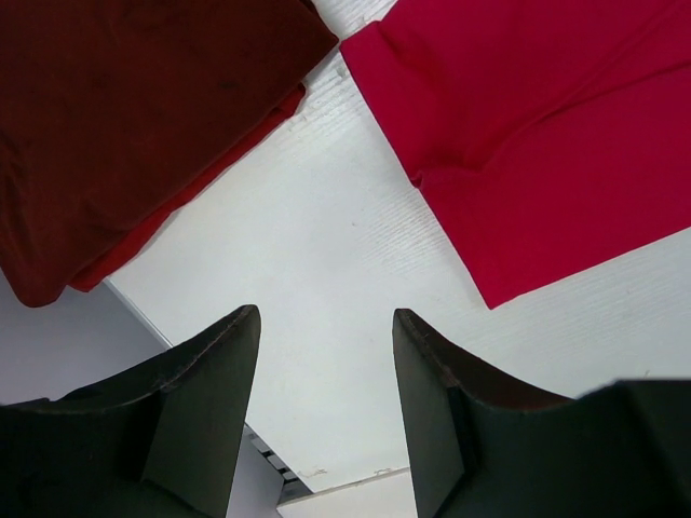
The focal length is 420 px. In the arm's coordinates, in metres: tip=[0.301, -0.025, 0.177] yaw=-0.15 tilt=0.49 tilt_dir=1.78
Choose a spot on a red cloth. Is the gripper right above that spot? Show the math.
Red cloth: at (533, 116)
Where the gripper would land: (378, 195)
Gap right in the image ≈ 0.092 m
Gap up in the image ≈ 0.055 m
Image right, in the arm's axes = (cos(yaw), sin(yaw)) = (cos(-0.15), sin(-0.15)) = (0.989, -0.149)
Image up, in the arm's axes = (-sin(yaw), cos(yaw)) = (0.149, 0.989)
Move = gap right × image right + gap up × image up = 0.092 × (0.989, -0.149) + 0.055 × (0.149, 0.989) = (0.099, 0.041) m
Goal = tip + move = (0.301, -0.025) + (0.099, 0.041) = (0.400, 0.016) m
Length of the move = √(0.099² + 0.041²) = 0.107 m
Lined up (within 0.02 m)? 0.107 ≥ 0.02, so no
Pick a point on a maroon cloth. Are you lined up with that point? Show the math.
Maroon cloth: at (127, 96)
Where the gripper would land: (378, 195)
Gap right in the image ≈ -0.145 m
Gap up in the image ≈ 0.065 m
Image right, in the arm's axes = (cos(yaw), sin(yaw)) = (cos(-0.15), sin(-0.15)) = (0.989, -0.149)
Image up, in the arm's axes = (-sin(yaw), cos(yaw)) = (0.149, 0.989)
Move = gap right × image right + gap up × image up = -0.145 × (0.989, -0.149) + 0.065 × (0.149, 0.989) = (-0.134, 0.086) m
Goal = tip + move = (0.301, -0.025) + (-0.134, 0.086) = (0.167, 0.061) m
Length of the move = √((-0.134)² + 0.086²) = 0.159 m
Lined up (within 0.02 m)? 0.159 ≥ 0.02, so no
